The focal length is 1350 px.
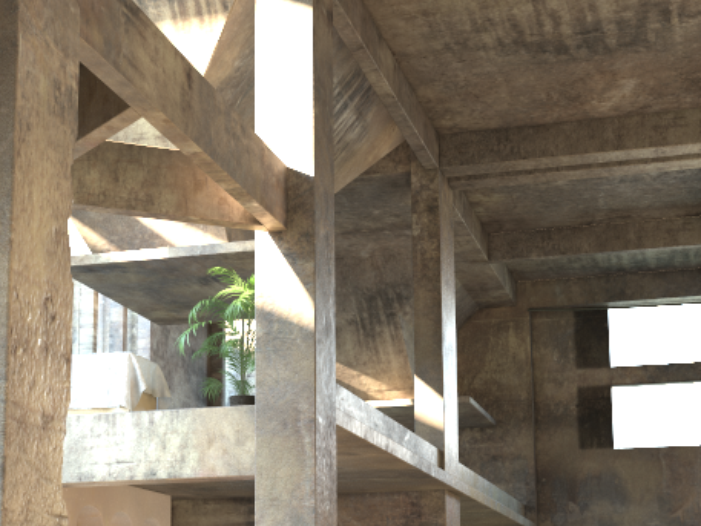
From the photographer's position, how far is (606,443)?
93.8ft

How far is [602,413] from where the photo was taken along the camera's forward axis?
28770 millimetres

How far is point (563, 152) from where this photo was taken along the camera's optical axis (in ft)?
67.5

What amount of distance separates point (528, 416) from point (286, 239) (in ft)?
54.0

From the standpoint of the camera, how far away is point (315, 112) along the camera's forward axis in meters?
13.7

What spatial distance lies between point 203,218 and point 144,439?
2398 mm

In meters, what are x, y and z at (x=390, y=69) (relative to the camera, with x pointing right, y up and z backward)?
(0.53, 2.52, -18.13)

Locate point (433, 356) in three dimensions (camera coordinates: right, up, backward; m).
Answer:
(1.25, -1.41, -20.26)

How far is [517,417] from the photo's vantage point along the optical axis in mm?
28896

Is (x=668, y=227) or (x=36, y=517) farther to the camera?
(x=668, y=227)

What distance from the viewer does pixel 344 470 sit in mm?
17232

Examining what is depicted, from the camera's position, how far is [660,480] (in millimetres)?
28086

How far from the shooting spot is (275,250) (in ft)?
43.9

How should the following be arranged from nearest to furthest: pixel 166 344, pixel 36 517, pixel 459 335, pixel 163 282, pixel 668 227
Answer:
pixel 36 517 < pixel 163 282 < pixel 166 344 < pixel 668 227 < pixel 459 335

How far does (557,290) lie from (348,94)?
12.0 m

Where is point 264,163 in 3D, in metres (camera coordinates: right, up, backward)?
(-0.81, 0.92, -12.88)

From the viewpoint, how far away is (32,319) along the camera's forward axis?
20.8 ft

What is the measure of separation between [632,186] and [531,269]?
5.43 m

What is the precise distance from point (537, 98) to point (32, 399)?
14492mm

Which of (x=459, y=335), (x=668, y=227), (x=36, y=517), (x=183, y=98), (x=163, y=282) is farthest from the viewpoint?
(x=459, y=335)

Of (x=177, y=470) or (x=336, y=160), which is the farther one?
(x=336, y=160)

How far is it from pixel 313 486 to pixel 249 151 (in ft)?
10.4

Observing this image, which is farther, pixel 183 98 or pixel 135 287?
pixel 135 287
